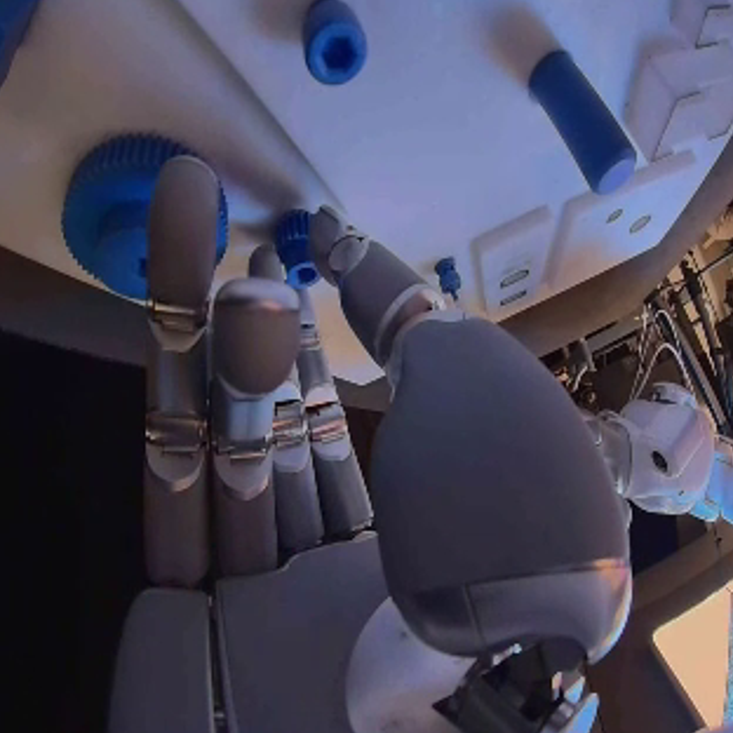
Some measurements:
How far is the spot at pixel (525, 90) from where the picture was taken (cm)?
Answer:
About 8 cm
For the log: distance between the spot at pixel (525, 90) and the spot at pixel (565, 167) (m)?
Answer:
About 0.07 m
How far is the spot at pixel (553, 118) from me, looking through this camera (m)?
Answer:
About 0.07 m
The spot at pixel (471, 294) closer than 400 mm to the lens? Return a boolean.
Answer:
True
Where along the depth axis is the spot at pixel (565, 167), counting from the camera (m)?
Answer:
About 0.13 m
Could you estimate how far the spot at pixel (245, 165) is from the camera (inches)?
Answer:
About 4 in
